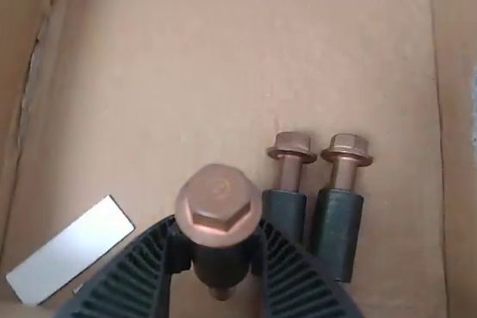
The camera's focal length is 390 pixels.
the white label at (70, 251) grasp width: 2 cm
real distance the white label at (70, 251) to the black sleeve at (217, 269): 7 cm
the white label at (70, 251) z distance from camera: 16 cm
